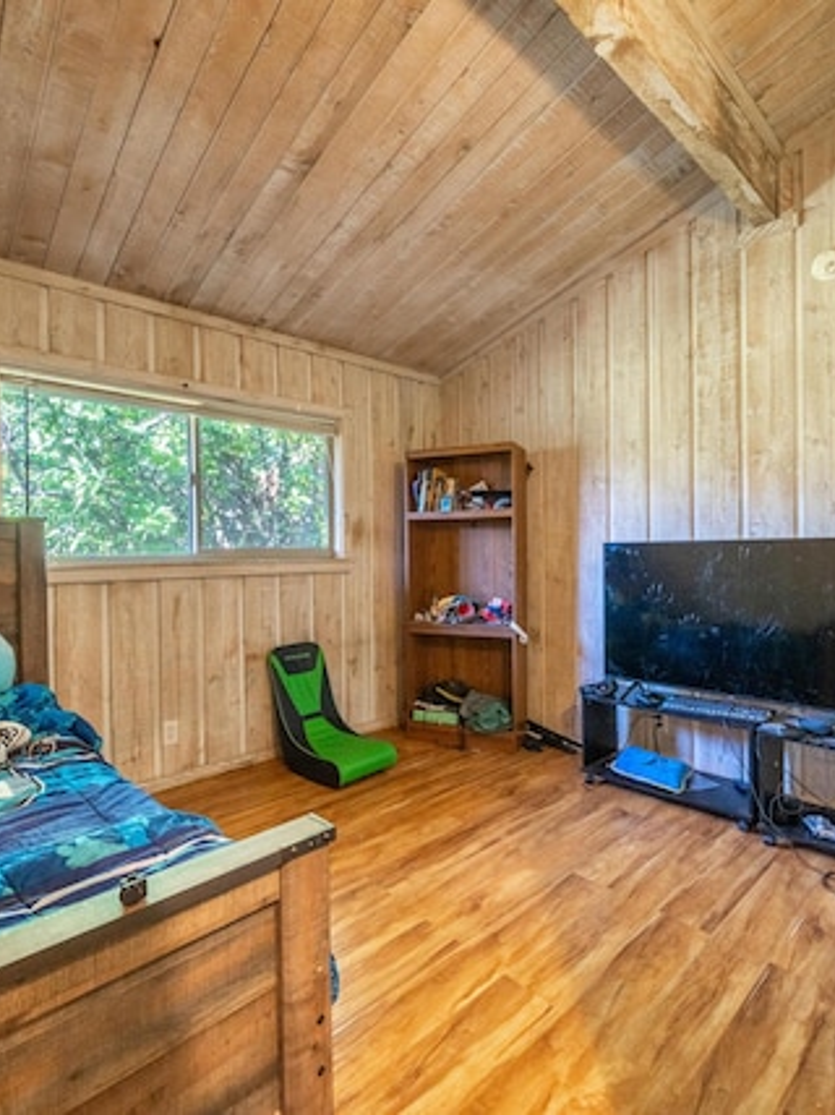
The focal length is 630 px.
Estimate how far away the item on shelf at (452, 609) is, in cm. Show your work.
Opposite edges: (416, 614), (481, 614)
Actual size ≈ 39.5 cm
Apparent size = 481 - 416 = 65 px
Distance = focal length · actual size / apparent size = 630 · 39.5 / 65 = 382.8 cm
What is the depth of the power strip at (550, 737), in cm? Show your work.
Opposite edges: (523, 729), (577, 752)
Actual size ≈ 33.5 cm
Apparent size = √((577 - 523)² + (752 - 729)²) = 59 px
Distance = focal length · actual size / apparent size = 630 · 33.5 / 59 = 357.7 cm
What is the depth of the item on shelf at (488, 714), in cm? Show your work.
Opposite edges: (459, 712), (510, 712)
Actual size ≈ 29.7 cm
Apparent size = 510 - 459 = 51 px
Distance = focal length · actual size / apparent size = 630 · 29.7 / 51 = 366.9 cm
